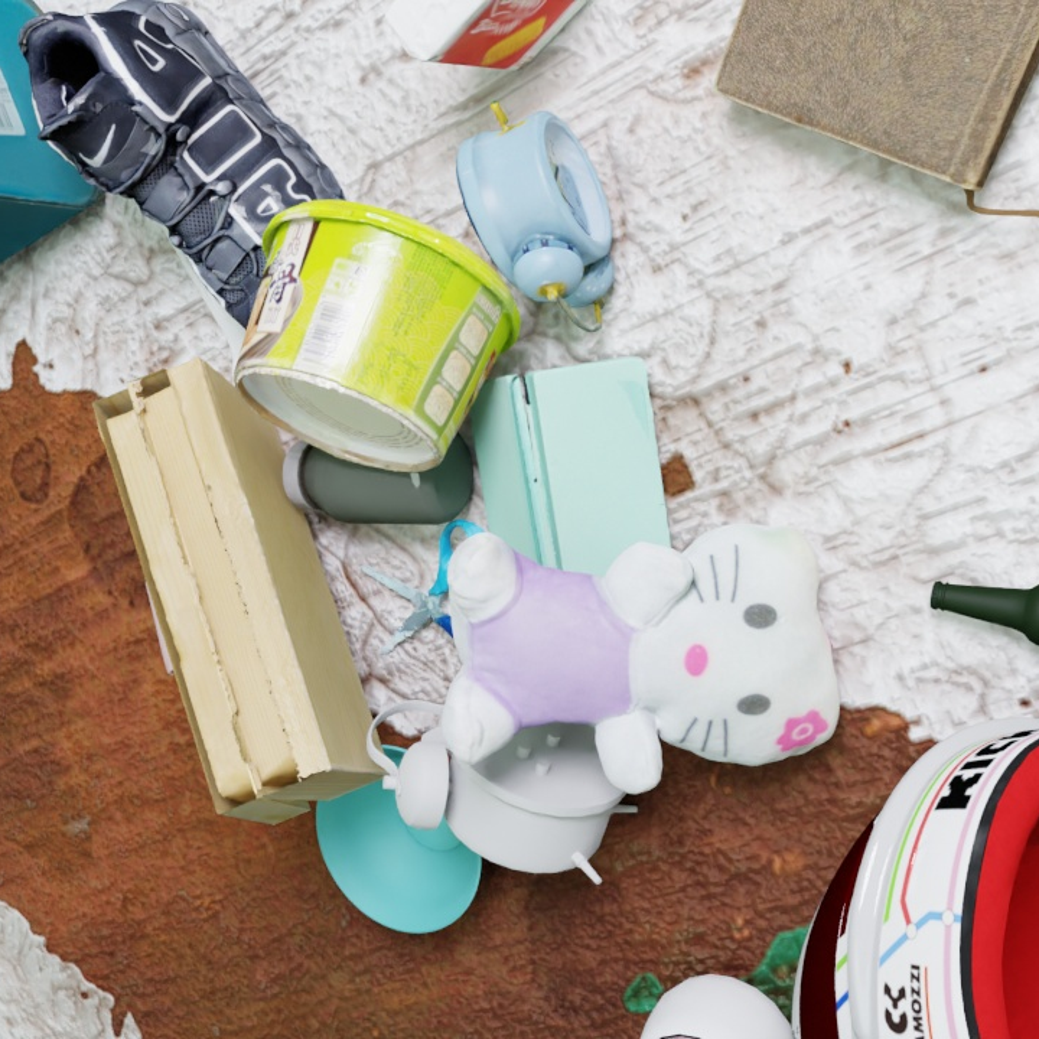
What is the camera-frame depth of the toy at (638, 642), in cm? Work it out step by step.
Edge pixels: (448, 689), (839, 689)
True span parallel to the image plane ~ 20.3 cm
Span in pixels = 839 - 448 = 391 px
Focal length ~ 1320 px
Distance from the camera = focal length * true span / span in pixels = 1320 * 20.3 / 391 = 68.5 cm
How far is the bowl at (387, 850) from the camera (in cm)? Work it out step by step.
Edge pixels: (315, 806), (469, 907)
True span parallel to the image plane ~ 11.6 cm
Span in pixels = sqrt((469 - 315)**2 + (907 - 806)**2) = 184 px
Distance from the camera = focal length * true span / span in pixels = 1320 * 11.6 / 184 = 83.2 cm
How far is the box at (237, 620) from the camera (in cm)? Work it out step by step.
Edge pixels: (161, 370), (308, 811)
True span parallel to the image plane ~ 27.2 cm
Span in pixels = sqrt((308 - 161)**2 + (811 - 370)**2) = 465 px
Distance from the camera = focal length * true span / span in pixels = 1320 * 27.2 / 465 = 77.2 cm
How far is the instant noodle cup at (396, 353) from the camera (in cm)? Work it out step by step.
Edge pixels: (267, 226), (515, 343)
True span parallel to the image plane ~ 14.7 cm
Span in pixels = sqrt((515 - 267)**2 + (343 - 226)**2) = 274 px
Distance from the camera = focal length * true span / span in pixels = 1320 * 14.7 / 274 = 70.8 cm
